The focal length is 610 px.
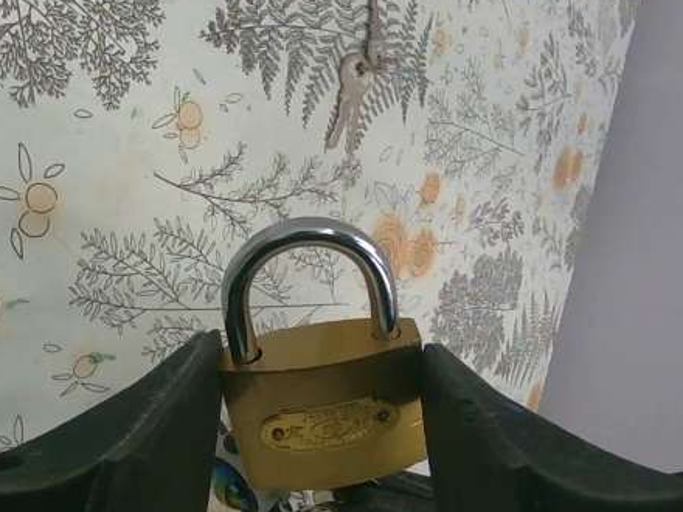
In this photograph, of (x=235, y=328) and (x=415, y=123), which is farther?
(x=415, y=123)

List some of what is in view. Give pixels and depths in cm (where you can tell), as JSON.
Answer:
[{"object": "brass padlock", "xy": [325, 410], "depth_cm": 13.9}, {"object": "small keyring charm", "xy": [232, 489]}]

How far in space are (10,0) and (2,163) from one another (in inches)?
1.70

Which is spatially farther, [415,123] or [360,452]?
[415,123]

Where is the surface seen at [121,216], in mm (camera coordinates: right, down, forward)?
(-73, -13, 201)

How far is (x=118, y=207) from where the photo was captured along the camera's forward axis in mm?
200

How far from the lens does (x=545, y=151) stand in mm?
503

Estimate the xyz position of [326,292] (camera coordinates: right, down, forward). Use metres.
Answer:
(-0.007, 0.018, 0.301)

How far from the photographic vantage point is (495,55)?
1.303ft

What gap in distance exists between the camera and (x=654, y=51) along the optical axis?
0.65 meters

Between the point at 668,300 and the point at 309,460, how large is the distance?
578 mm

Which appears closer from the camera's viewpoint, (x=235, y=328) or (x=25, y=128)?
(x=235, y=328)

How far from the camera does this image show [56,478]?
6.7 cm

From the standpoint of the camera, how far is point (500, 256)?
1.546ft

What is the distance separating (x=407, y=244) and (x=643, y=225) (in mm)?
393

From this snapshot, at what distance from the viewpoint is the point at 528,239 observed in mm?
516

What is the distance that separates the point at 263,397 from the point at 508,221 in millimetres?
370

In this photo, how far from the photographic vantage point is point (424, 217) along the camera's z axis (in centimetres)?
36.5
